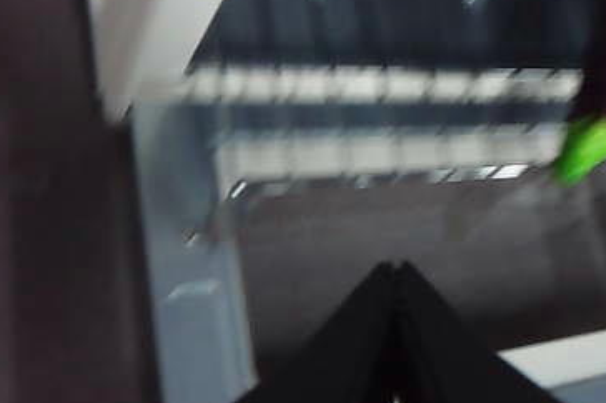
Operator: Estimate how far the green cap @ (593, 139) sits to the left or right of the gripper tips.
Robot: right: 8.4 centimeters
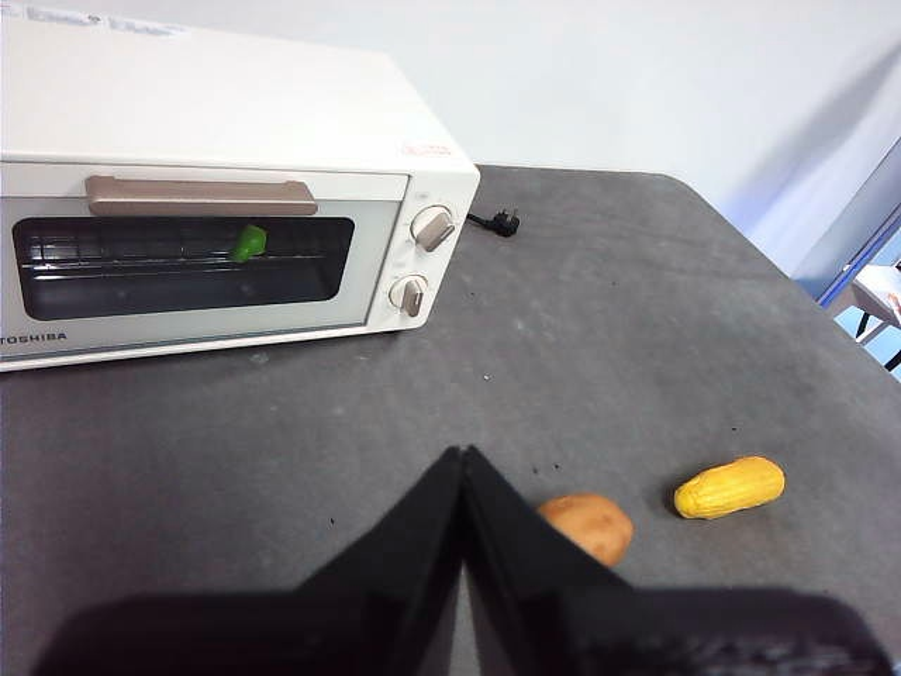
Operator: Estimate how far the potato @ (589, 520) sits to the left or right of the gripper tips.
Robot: right: 9.5 centimeters
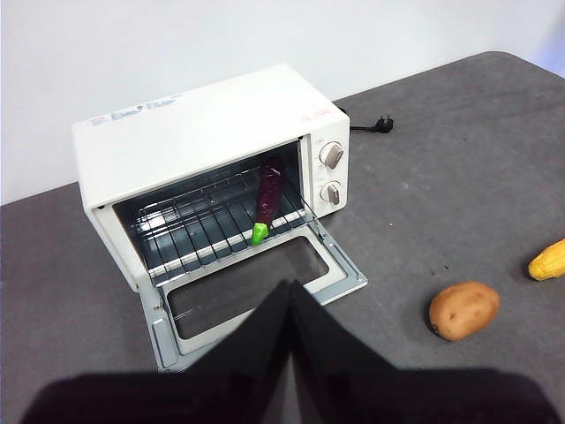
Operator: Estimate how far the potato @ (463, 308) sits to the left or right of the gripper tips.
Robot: right: 21.5 centimeters
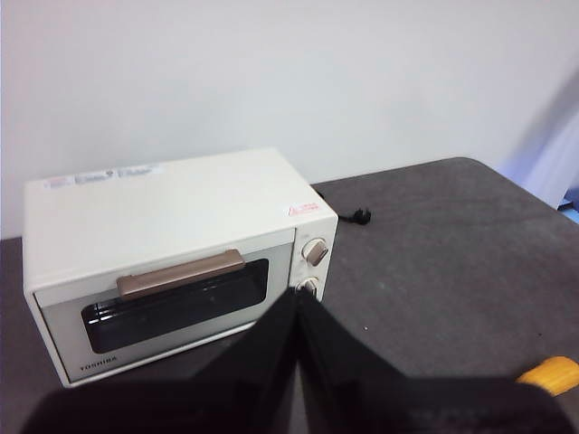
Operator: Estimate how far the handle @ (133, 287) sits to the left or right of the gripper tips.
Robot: left: 17.0 centimeters
